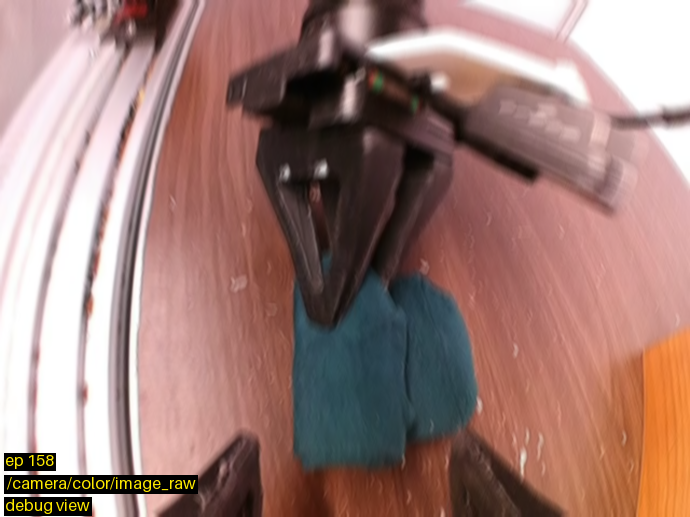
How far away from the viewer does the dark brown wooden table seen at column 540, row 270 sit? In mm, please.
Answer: 225mm
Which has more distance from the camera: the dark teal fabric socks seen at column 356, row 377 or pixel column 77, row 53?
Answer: pixel column 77, row 53
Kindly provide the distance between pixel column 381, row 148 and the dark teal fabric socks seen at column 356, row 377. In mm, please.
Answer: 85mm
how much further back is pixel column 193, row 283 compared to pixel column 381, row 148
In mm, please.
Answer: 53mm
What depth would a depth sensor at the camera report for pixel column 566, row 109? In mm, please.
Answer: 80mm
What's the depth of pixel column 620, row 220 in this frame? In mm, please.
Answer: 285mm
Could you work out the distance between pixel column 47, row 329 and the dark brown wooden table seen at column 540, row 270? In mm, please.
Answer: 295mm
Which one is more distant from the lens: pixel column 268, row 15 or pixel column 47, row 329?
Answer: pixel column 268, row 15
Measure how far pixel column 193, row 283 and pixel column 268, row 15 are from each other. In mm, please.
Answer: 322mm
